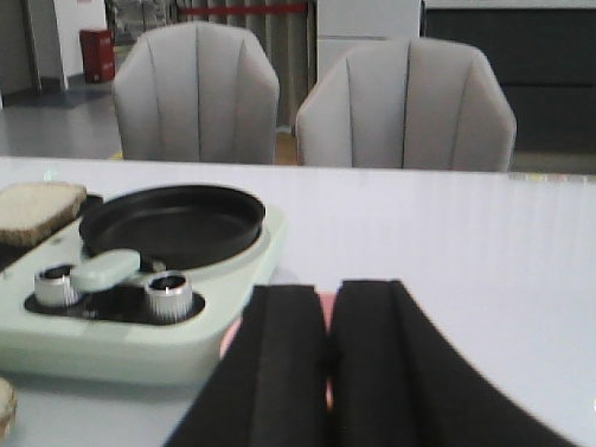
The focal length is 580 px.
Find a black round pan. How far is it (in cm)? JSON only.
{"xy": [190, 227], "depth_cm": 56.3}
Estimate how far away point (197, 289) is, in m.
0.440
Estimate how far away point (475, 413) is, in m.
0.072
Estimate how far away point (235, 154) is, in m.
1.833
